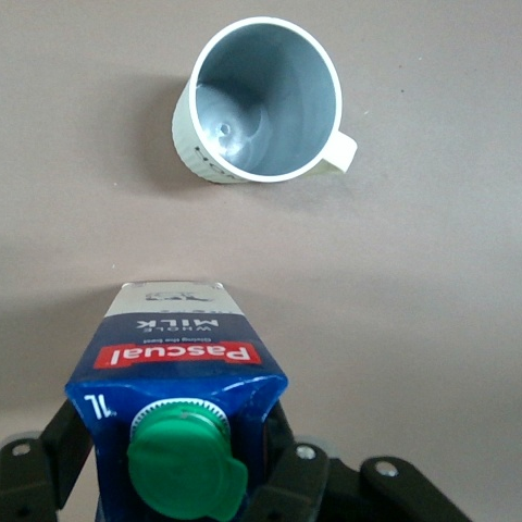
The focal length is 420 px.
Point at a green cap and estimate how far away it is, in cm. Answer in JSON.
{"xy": [181, 459], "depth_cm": 11.3}
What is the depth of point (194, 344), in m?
0.145
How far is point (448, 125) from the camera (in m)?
0.337
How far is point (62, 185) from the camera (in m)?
0.289
